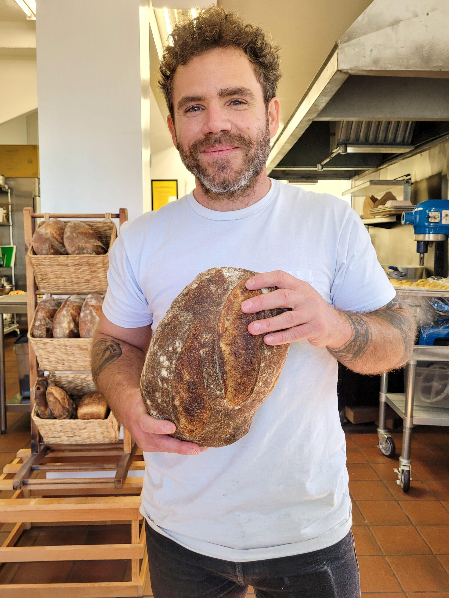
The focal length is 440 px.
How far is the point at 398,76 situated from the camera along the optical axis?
2307 millimetres

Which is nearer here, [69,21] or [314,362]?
[314,362]

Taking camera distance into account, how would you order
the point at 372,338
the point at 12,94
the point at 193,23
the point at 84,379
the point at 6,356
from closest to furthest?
the point at 372,338
the point at 193,23
the point at 84,379
the point at 12,94
the point at 6,356

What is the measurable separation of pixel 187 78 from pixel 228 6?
221 centimetres

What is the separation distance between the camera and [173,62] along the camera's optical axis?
1076mm

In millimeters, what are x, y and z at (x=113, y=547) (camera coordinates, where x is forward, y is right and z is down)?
(1800, -458, 1022)

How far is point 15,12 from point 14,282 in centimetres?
478

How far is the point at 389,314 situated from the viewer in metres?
0.98

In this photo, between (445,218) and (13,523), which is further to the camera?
(445,218)

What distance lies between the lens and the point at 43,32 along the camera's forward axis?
2129 mm

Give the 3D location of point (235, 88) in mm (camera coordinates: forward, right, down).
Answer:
(987, 24, -475)

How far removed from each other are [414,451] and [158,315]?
268 centimetres

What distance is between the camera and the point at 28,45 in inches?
138

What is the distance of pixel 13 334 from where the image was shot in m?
7.08

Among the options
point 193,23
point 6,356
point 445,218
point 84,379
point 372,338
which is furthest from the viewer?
point 6,356

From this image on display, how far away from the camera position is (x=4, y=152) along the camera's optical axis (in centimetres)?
680

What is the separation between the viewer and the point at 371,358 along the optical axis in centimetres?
94

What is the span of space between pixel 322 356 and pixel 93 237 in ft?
4.19

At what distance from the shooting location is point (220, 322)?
2.55 ft

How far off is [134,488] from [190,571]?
1.17m

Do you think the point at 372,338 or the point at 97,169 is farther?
the point at 97,169

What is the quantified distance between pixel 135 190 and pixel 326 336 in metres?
1.72

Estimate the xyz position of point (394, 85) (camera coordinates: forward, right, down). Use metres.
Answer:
(2.72, 1.05, -1.32)
